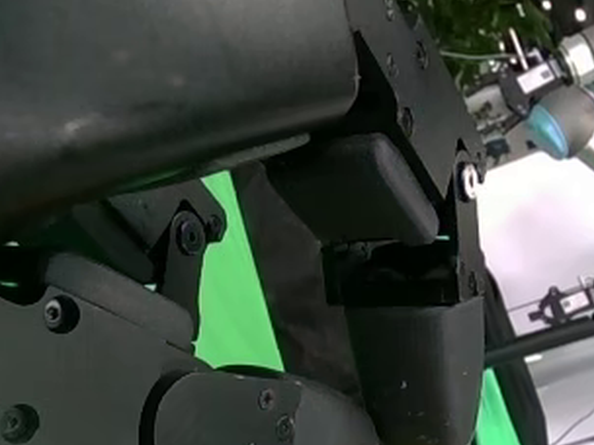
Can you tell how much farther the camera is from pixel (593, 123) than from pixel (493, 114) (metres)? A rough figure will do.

0.3

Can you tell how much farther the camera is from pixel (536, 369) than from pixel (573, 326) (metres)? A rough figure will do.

0.9

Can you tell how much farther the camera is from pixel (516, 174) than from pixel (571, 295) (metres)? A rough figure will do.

0.7

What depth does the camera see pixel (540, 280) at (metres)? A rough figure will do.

2.0

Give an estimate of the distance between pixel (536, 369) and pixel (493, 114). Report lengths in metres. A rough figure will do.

0.7

